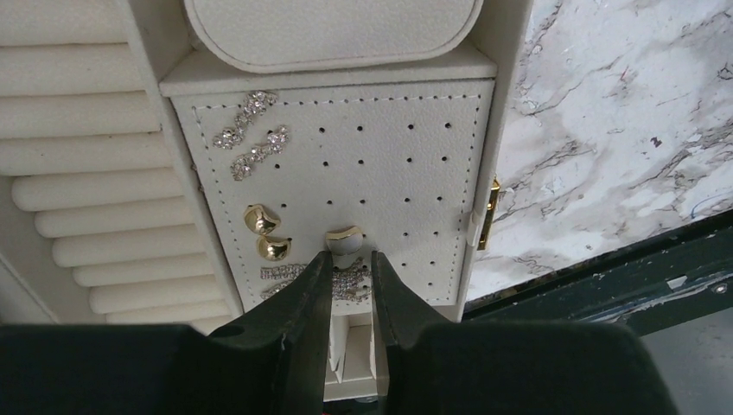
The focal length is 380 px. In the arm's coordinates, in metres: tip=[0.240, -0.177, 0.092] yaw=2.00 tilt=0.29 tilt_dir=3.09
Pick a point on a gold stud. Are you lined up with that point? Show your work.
Gold stud: pixel (260, 222)
Spot straight below the gripper: (351, 258)
Offset right in the picture ≈ -0.033 m
Offset up in the picture ≈ 0.019 m
Picture right, in the arm's axes = (cos(yaw), sin(yaw)) = (cos(2.00), sin(2.00)) = (-0.416, 0.909)
Picture up, in the arm's axes = (-sin(yaw), cos(yaw)) = (-0.909, -0.416)
Move = offset right × picture right + offset up × picture up = -0.033 × (-0.416, 0.909) + 0.019 × (-0.909, -0.416) = (-0.004, -0.038) m
Target = tip + move = (0.240, -0.177) + (-0.004, -0.038) = (0.236, -0.215) m
Length of the move = √((-0.004)² + (-0.038)²) = 0.038 m
Lined up (within 0.02 m)? 0.038 ≥ 0.02, so no
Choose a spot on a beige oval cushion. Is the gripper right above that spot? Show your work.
Beige oval cushion: pixel (270, 36)
Spot straight below the gripper: (351, 258)
Offset right in the picture ≈ -0.019 m
Offset up in the picture ≈ 0.083 m
Picture right, in the arm's axes = (cos(yaw), sin(yaw)) = (cos(2.00), sin(2.00)) = (-0.416, 0.909)
Picture up, in the arm's axes = (-sin(yaw), cos(yaw)) = (-0.909, -0.416)
Move = offset right × picture right + offset up × picture up = -0.019 × (-0.416, 0.909) + 0.083 × (-0.909, -0.416) = (-0.068, -0.052) m
Target = tip + move = (0.240, -0.177) + (-0.068, -0.052) = (0.172, -0.229) m
Length of the move = √((-0.068)² + (-0.052)²) = 0.086 m
Lined up (within 0.02 m)? 0.086 ≥ 0.02, so no
